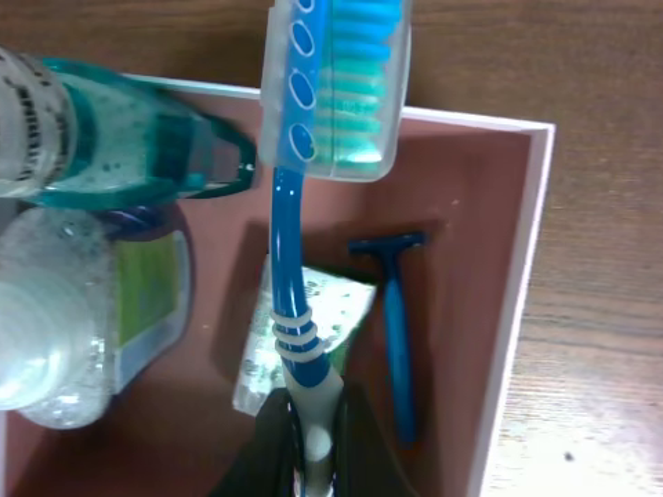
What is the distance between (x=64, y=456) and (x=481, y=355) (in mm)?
211

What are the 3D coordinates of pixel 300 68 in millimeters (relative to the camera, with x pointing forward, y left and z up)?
(92, 7, 37)

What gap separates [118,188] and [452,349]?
178 millimetres

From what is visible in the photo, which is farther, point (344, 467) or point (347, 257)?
point (347, 257)

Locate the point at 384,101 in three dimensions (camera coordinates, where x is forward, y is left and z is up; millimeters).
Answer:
(100, -11, 32)

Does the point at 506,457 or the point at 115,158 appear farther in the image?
the point at 506,457

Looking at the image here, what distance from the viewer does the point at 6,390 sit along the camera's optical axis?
0.12 m

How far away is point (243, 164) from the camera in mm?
205

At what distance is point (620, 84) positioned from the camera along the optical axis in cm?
23.9

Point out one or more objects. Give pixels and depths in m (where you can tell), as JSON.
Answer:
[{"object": "clear mouthwash bottle", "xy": [65, 124]}, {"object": "green-and-white sachet", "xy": [333, 307], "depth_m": 0.218}, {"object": "clear dotted bottle", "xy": [51, 351]}, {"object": "blue razor", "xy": [391, 332], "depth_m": 0.240}, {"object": "blue plastic toothbrush", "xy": [289, 262], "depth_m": 0.087}]

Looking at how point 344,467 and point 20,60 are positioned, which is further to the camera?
point 20,60

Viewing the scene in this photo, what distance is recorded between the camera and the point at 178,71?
0.24 meters

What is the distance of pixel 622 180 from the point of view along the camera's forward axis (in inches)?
9.60

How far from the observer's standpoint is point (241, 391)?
0.750 ft

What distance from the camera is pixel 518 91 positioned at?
0.786 feet

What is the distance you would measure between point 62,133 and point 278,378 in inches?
6.44

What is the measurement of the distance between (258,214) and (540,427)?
0.645 feet

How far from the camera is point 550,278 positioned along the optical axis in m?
0.25
